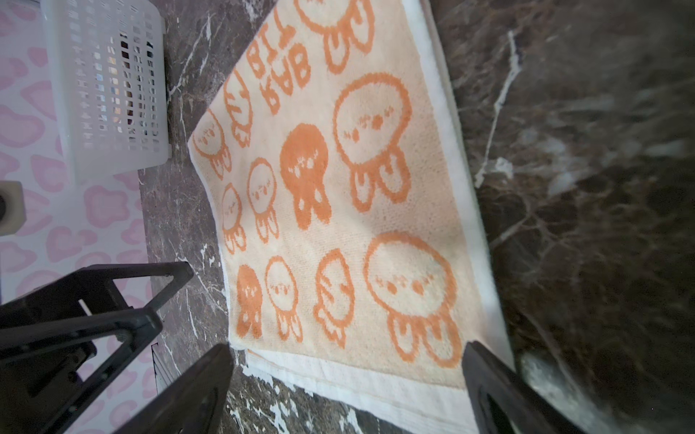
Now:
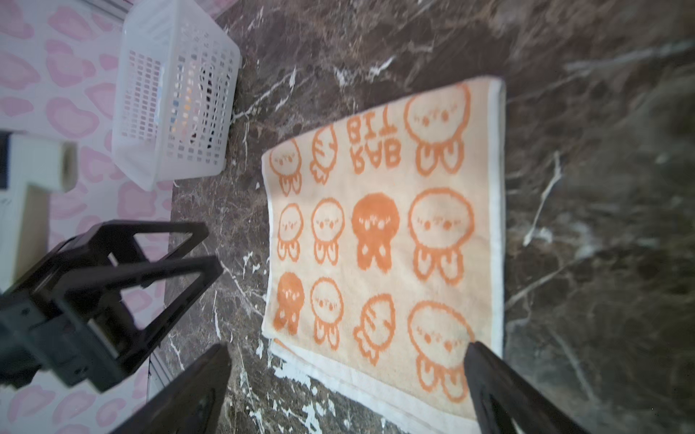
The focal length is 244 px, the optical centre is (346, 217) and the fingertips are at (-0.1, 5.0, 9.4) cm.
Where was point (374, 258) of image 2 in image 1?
[313, 209]
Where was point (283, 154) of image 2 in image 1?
[204, 129]
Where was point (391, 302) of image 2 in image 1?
[342, 257]
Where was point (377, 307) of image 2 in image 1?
[329, 271]
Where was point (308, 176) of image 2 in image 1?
[234, 144]
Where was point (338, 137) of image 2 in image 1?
[244, 78]
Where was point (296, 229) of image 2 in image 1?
[236, 211]
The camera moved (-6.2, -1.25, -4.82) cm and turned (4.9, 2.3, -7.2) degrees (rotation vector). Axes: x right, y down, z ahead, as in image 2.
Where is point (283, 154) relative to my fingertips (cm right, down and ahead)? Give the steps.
In image 1: (204, 129)
Lens distortion: small
With the camera's turn undone = (204, 129) rotated by (-4.9, -2.3, 7.2) degrees = (206, 133)
Disparity in x = 206 - 283 = -77 px
Pixels from centre = 206 - 346 = -140 px
Depth = (focal length · move right - pixels from centre · move ahead) / disparity = (244 · (-6.2) - (-140) · (-4.82)) / (-77) = (-1512.8 - 674.8) / (-77) = -2187.6 / (-77) = 28.4 cm
Right of the camera ≈ -7.2 cm
Down from the camera ≈ -6.9 cm
From the fingertips = (right, down, depth) - fingertips = (-7.2, -6.9, 28.4) - (-0.1, 5.0, 9.4) = (-7.1, -11.9, 19.0) cm
Between the fingers? no
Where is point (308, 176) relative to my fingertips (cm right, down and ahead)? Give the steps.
In image 1: (234, 144)
Lens distortion: small
With the camera's turn undone = (234, 144) rotated by (-4.9, -2.3, 7.2) degrees = (234, 151)
Disparity in x = 234 - 308 = -74 px
Pixels from centre = 234 - 346 = -112 px
Depth = (focal length · move right - pixels from centre · move ahead) / disparity = (244 · (-6.2) - (-112) · (-4.82)) / (-74) = (-1512.8 - 539.84) / (-74) = -2052.64 / (-74) = 27.7 cm
Right of the camera ≈ -4.2 cm
Down from the camera ≈ -4.4 cm
From the fingertips = (right, down, depth) - fingertips = (-4.2, -4.4, 27.7) - (-0.1, 5.0, 9.4) = (-4.1, -9.4, 18.3) cm
Between the fingers? no
